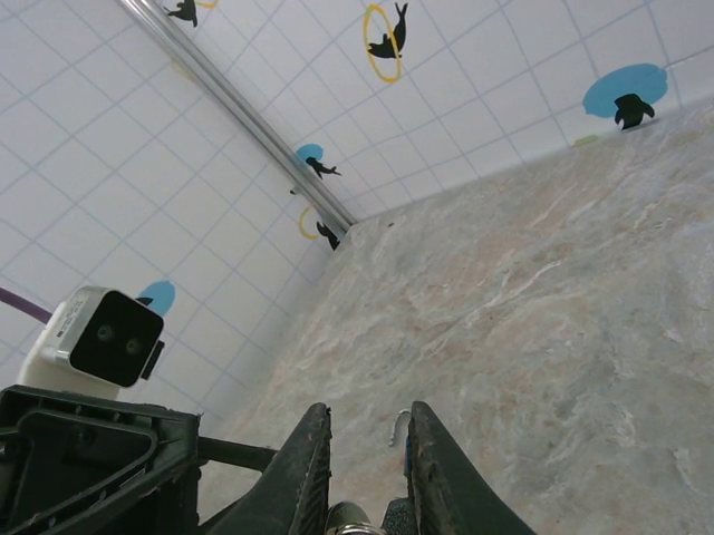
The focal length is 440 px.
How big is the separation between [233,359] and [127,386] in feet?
1.88

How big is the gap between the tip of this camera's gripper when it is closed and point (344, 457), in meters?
0.03

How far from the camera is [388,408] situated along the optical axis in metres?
0.45

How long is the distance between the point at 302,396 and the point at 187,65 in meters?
0.61

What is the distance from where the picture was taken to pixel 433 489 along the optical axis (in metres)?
0.07

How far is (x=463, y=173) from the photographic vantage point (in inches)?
28.34

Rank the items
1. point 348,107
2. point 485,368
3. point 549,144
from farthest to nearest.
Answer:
point 348,107
point 549,144
point 485,368

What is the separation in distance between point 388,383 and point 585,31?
452mm

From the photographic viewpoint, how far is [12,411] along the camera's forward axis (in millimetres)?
155

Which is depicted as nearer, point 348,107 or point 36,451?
point 36,451

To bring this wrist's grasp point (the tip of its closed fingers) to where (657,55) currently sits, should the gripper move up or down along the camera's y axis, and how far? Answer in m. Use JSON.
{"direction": "up", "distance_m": 0.267}

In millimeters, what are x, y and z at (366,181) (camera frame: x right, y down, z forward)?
(10, -169, 848)

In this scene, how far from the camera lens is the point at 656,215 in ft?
1.28

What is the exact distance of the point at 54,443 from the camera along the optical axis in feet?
0.51

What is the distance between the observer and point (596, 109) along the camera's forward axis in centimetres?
54.4

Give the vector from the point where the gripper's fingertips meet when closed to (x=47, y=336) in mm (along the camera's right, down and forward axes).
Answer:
(-154, -2, 113)

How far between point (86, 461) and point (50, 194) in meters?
0.62

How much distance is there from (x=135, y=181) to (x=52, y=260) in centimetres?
17.5

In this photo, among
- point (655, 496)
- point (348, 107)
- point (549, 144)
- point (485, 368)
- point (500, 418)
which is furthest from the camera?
point (348, 107)

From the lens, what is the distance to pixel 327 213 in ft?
3.06

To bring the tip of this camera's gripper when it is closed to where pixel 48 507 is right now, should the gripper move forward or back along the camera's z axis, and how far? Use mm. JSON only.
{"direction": "forward", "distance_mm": 55}

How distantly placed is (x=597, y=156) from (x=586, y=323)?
0.25m

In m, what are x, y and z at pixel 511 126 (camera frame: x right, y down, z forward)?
(0.213, -0.201, 0.616)

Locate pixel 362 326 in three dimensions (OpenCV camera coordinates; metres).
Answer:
(0.001, 0.080, 0.604)

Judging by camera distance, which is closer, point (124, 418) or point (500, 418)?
point (124, 418)

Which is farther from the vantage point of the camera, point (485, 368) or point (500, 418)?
point (485, 368)

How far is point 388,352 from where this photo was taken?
20.46 inches
